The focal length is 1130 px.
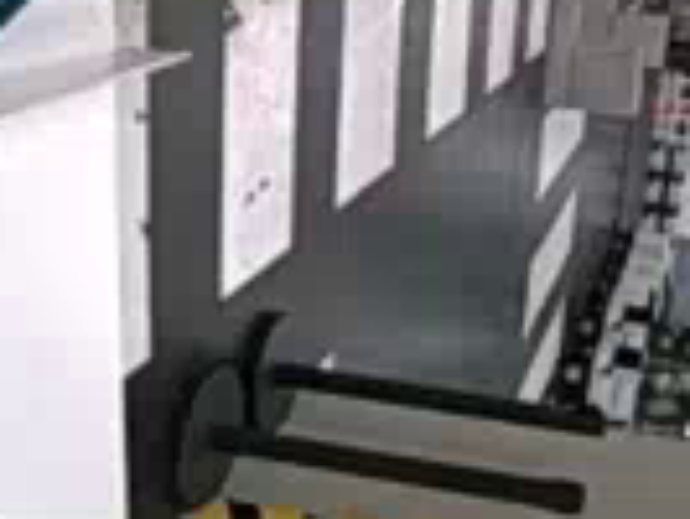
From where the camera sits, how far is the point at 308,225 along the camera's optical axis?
316.8cm

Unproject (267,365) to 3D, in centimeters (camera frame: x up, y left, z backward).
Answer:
(-26.7, 18.2, -295.2)

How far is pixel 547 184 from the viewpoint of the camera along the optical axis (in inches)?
285.09

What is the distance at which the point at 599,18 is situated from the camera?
6923 millimetres

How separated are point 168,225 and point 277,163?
55.4cm

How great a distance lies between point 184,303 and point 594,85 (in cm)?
460.7

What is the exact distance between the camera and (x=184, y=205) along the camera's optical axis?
243.0 cm

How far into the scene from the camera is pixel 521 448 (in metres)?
3.091

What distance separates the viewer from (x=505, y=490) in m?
2.430

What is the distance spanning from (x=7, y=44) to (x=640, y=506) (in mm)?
2507

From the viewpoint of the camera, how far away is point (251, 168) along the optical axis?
272.0 centimetres

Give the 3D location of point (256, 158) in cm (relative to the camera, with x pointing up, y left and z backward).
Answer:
(24.4, 19.7, -275.3)

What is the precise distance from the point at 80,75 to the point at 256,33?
2131mm

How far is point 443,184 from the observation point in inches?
179.55

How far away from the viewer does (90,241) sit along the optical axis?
625 millimetres

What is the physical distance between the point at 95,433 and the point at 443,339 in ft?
14.505

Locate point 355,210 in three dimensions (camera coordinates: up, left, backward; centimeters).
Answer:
(15.6, -4.5, -354.5)

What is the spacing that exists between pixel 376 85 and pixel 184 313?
126.9 cm
